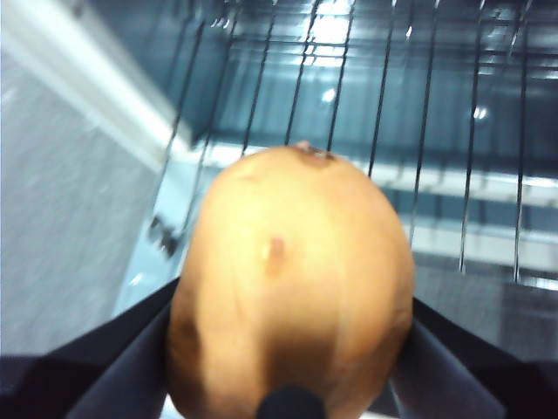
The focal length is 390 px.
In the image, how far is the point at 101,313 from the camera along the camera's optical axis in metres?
0.285

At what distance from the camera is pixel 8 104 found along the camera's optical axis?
1.177ft

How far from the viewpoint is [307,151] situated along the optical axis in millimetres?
91

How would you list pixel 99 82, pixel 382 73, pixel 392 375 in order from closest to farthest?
pixel 392 375 → pixel 99 82 → pixel 382 73

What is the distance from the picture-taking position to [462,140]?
0.252 meters

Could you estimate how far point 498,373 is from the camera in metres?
0.072

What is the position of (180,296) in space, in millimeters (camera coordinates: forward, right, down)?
(91, -25, 20)

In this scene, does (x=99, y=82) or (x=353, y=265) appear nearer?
(x=353, y=265)

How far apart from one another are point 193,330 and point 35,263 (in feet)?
0.929

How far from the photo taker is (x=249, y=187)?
0.272 ft

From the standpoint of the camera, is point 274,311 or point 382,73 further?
point 382,73

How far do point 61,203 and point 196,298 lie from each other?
286 millimetres

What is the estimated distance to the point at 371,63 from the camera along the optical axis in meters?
0.280

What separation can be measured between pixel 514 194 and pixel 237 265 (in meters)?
0.205

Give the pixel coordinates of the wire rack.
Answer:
[418, 105]

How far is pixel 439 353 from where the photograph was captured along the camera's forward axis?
8.7cm

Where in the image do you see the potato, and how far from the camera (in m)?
[291,283], 0.076 m

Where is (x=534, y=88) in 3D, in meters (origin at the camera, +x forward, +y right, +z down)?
(0.253, 0.159, -0.077)

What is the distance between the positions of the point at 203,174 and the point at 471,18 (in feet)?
0.677
